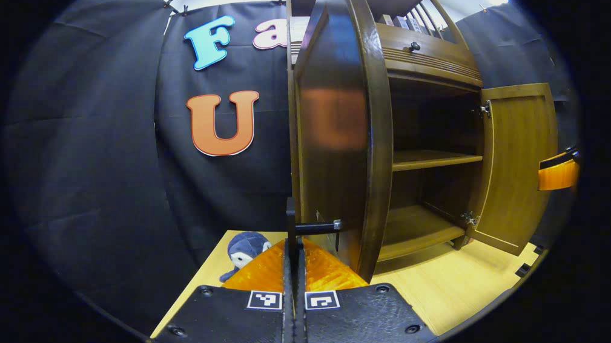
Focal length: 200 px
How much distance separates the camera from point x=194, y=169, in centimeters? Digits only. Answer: 73.9
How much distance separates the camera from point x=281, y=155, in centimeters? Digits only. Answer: 77.2
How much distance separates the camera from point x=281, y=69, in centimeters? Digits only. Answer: 71.2
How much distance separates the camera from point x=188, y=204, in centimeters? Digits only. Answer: 76.6
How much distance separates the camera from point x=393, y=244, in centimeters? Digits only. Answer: 47.6
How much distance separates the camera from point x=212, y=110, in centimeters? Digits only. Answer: 70.5
